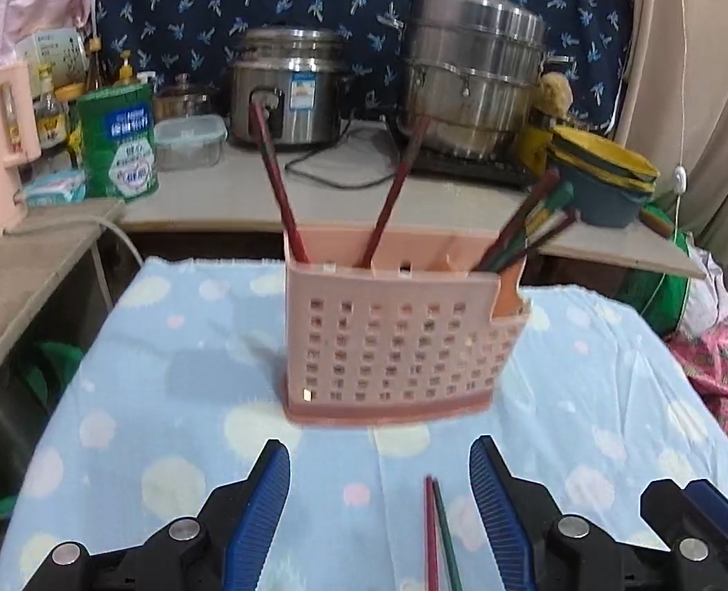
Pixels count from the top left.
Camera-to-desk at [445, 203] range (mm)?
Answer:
700
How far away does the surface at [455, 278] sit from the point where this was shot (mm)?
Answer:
265
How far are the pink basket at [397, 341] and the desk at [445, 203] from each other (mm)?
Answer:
462
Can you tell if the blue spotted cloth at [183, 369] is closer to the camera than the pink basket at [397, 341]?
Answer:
no
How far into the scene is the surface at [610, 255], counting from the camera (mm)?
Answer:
642
